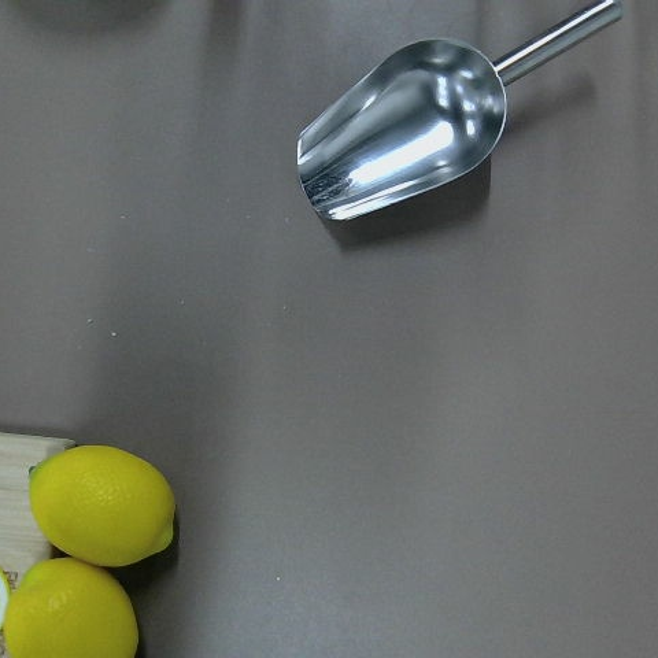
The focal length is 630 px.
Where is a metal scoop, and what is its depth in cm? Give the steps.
Pixel: (421, 119)
Endpoints: (431, 40), (491, 149)
Size in the image = √((491 − 431)² + (149 − 40)²) = 124 px
Physical size ≈ 8.5 cm
Distance = focal length × physical size ÷ size in the image = 630 × 8.5 ÷ 124 = 43.2 cm
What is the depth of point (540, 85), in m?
0.468
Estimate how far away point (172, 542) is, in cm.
42.1
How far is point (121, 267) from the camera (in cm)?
44.3
